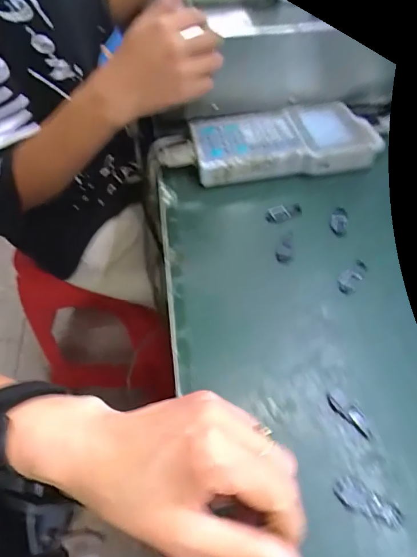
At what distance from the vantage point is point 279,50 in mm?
521

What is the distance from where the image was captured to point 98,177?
0.645 metres

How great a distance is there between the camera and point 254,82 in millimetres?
551

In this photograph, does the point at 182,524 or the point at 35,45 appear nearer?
the point at 182,524

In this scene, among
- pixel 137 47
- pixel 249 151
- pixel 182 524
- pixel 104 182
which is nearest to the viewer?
pixel 182 524

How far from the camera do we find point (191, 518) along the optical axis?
19.2cm

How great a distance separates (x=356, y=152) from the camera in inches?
18.05

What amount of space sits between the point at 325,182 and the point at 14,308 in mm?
1199

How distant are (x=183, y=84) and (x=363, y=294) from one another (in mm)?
285

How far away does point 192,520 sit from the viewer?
0.630 ft

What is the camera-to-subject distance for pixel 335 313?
34.5 centimetres

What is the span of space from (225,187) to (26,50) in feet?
0.952

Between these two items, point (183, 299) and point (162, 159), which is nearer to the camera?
point (183, 299)

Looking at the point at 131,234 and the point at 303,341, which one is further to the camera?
the point at 131,234

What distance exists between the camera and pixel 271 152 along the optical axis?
454 millimetres

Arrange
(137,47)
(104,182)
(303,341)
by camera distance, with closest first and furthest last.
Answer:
(303,341) → (137,47) → (104,182)

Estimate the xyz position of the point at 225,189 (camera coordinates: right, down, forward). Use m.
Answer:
(0.019, -0.102, 0.454)

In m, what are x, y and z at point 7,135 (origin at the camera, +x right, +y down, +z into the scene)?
(-0.240, -0.171, 0.477)

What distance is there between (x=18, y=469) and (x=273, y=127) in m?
0.427

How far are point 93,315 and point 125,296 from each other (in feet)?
1.841

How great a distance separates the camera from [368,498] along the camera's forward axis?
254 millimetres

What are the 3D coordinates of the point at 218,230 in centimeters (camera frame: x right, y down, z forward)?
(1.0, -5.0, 41.9)

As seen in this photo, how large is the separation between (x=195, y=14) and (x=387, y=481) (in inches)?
17.97
